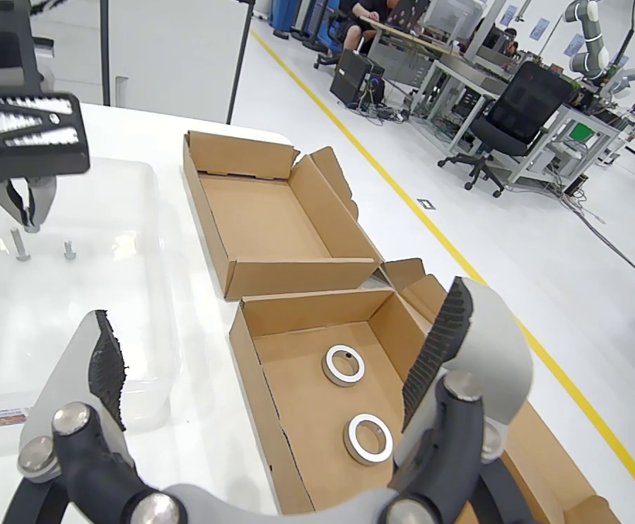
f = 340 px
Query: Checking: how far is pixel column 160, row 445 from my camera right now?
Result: 0.276 m.
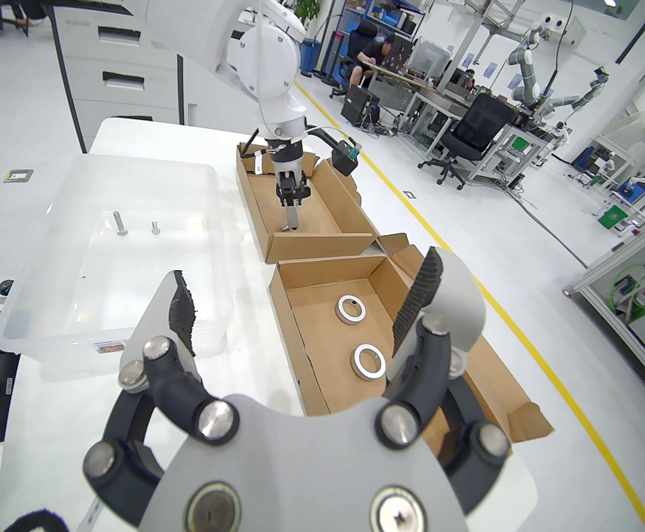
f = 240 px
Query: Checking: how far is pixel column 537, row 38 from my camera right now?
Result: 2.597 m.
